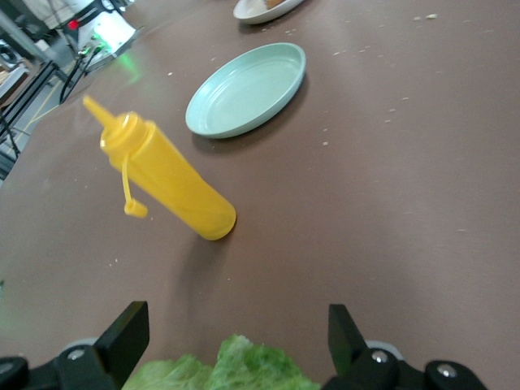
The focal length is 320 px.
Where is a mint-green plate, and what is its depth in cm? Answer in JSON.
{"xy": [244, 89], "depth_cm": 50.1}
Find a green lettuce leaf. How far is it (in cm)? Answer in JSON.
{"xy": [236, 370], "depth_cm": 23.3}
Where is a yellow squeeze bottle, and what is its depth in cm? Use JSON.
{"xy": [166, 179], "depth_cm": 25.1}
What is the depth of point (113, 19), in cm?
105.6
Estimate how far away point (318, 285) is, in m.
0.257
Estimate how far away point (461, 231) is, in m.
0.230
